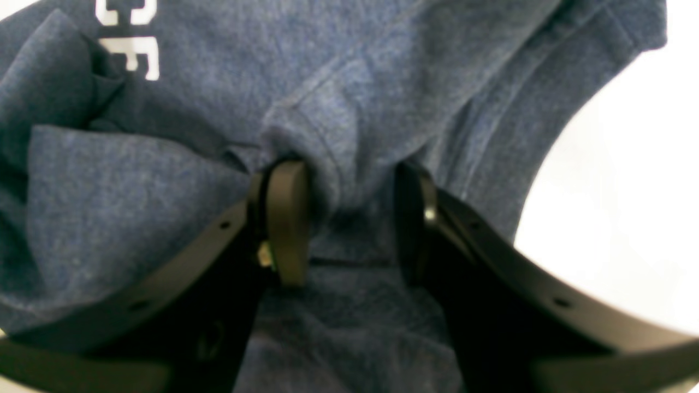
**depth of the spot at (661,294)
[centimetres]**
12.4 centimetres.

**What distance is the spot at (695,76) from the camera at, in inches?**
4.6 inches.

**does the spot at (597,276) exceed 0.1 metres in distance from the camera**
Yes.

